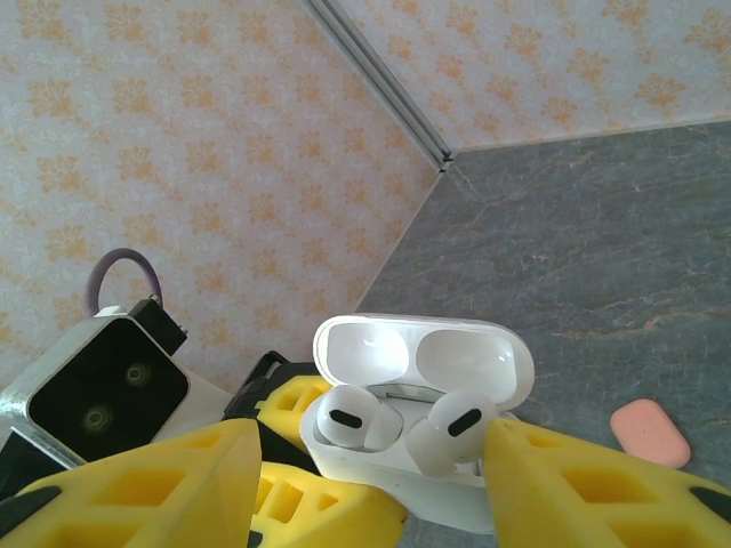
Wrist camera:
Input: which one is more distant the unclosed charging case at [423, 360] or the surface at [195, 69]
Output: The surface at [195, 69] is further away.
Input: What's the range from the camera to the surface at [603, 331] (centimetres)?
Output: 46.5 cm from the camera.
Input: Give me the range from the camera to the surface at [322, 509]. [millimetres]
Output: Close to 117 mm.
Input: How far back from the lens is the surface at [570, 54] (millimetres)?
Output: It's about 590 mm away.
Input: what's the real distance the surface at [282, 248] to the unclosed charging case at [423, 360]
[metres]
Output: Close to 0.693 m.
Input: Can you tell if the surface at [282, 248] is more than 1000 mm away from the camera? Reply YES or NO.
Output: NO
